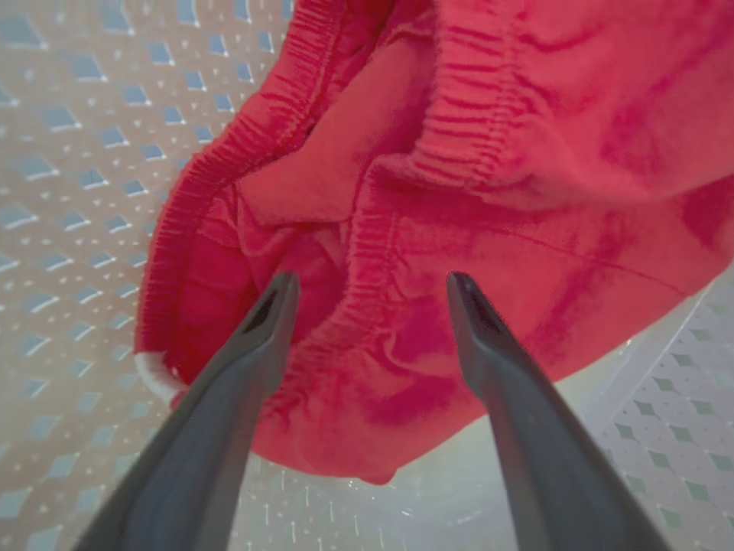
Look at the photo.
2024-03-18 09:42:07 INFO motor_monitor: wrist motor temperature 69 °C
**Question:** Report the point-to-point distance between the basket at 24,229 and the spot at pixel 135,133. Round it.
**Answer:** The 3D distance between the basket at 24,229 and the spot at pixel 135,133 comes to 3 centimetres.

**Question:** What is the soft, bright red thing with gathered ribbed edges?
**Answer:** A piece of clothing or fabric

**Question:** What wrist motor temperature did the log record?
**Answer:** 69 °C

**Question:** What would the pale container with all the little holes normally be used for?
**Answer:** It is normally used for holding things such as laundry.

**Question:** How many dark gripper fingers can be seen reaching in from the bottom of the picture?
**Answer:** Two

